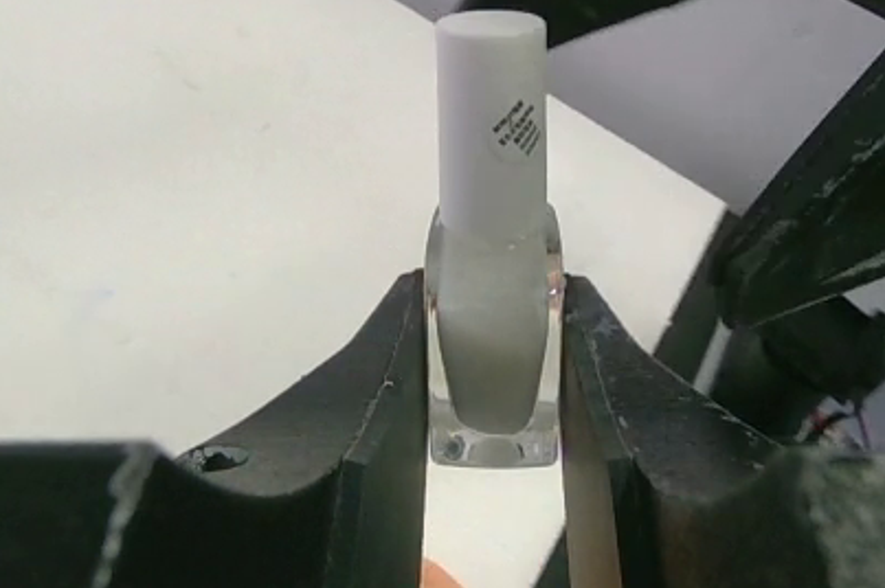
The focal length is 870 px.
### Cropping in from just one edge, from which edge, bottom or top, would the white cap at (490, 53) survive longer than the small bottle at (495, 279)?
bottom

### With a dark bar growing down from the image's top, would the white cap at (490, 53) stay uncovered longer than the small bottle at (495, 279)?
no

